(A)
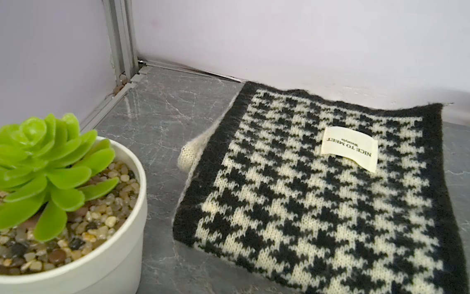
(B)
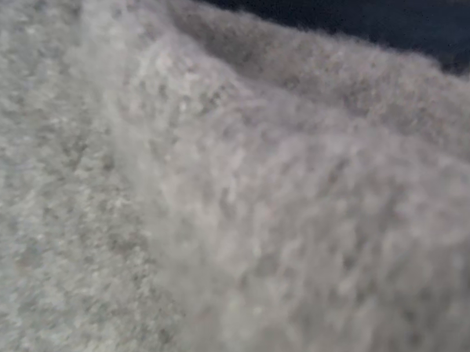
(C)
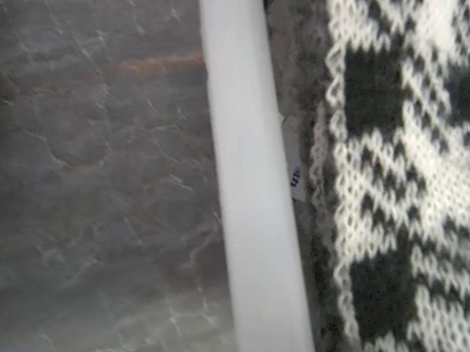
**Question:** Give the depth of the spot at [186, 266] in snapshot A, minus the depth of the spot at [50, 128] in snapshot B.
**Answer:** 10.5cm

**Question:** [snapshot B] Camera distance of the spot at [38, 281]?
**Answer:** 10.6cm

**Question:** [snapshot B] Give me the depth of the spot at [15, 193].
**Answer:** 10.4cm

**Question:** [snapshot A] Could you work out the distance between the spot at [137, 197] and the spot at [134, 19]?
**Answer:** 36.6cm

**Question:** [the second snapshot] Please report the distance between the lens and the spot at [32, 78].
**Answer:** 10.1cm

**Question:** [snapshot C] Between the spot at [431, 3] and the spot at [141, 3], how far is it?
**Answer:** 15.7cm

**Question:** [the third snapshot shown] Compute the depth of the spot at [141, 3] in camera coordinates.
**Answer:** 21.4cm

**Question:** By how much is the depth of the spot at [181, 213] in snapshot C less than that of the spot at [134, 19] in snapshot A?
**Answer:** 23.6cm

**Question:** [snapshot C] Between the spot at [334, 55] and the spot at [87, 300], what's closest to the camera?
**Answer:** the spot at [334, 55]

